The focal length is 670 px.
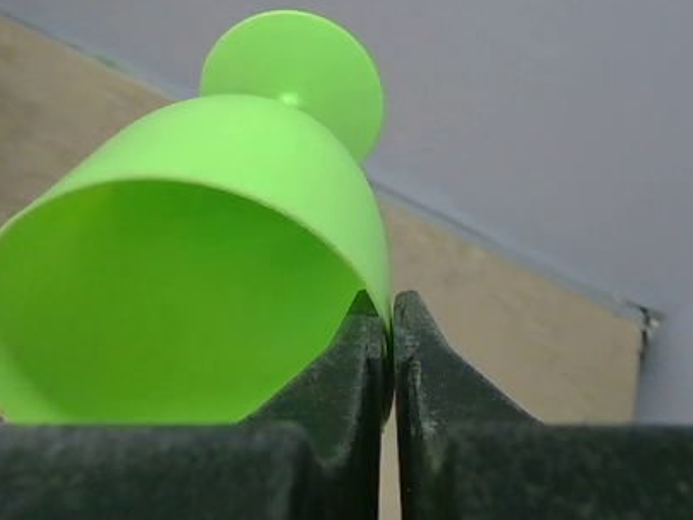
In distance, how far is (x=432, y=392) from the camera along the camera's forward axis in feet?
0.30

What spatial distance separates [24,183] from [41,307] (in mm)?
549

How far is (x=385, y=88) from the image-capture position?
0.64m

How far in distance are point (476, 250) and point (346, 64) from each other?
0.49 meters

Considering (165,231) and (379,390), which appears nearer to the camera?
(379,390)

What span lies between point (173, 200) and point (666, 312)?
0.71 meters

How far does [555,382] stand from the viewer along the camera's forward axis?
67.6 centimetres

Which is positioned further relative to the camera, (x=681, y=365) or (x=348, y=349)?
(x=681, y=365)

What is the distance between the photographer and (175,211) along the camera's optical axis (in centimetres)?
18.4

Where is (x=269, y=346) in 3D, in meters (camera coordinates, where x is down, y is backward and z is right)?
(0.023, -0.183, -0.020)

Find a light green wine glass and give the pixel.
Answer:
(192, 265)

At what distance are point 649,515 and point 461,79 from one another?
23.76 inches

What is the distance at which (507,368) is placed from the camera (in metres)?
0.67

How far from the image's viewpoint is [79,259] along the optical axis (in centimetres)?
15.8

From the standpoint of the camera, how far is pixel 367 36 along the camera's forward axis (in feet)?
1.97

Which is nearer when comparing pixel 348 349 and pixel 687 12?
pixel 348 349

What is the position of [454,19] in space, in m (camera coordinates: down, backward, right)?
(-0.204, -0.556, 0.092)

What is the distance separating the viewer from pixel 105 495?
0.03 metres
